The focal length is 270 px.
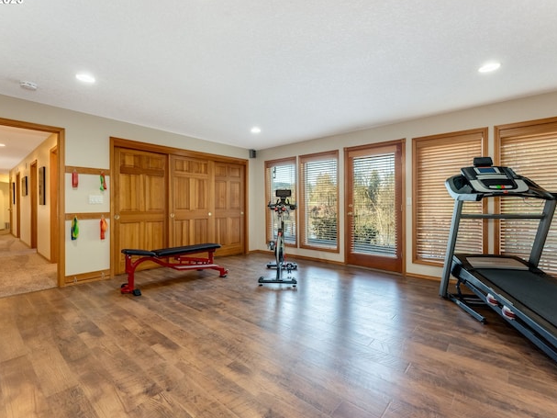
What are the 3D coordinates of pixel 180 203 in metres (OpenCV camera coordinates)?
(-1.97, -0.11, 5.35)

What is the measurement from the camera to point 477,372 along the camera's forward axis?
1.86m

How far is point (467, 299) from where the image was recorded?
10.7ft

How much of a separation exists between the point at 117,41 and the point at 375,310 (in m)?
3.60

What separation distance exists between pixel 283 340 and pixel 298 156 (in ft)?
14.0

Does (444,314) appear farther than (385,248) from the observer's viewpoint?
No

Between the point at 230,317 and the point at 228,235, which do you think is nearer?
the point at 230,317

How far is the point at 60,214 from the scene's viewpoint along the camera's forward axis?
3.81m

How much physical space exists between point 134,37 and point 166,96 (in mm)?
1263

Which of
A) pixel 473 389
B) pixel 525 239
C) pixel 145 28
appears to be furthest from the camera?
pixel 525 239

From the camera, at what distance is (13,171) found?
31.8 feet

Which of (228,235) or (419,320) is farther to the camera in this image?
(228,235)

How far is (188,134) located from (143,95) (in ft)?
6.26

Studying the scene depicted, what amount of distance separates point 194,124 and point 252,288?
2.94m

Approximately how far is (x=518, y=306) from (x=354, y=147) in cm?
346

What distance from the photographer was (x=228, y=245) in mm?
6292

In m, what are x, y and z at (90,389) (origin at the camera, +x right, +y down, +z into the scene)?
(-1.20, 1.15, 1.68)

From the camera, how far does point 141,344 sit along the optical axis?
224 centimetres

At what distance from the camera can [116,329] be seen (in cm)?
251

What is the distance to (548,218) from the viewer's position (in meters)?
3.05

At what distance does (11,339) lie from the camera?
2.31 meters

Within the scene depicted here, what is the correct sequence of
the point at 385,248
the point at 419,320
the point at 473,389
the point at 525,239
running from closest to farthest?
1. the point at 473,389
2. the point at 419,320
3. the point at 525,239
4. the point at 385,248

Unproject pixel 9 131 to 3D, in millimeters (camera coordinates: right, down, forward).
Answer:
(-4920, -1408, 4863)
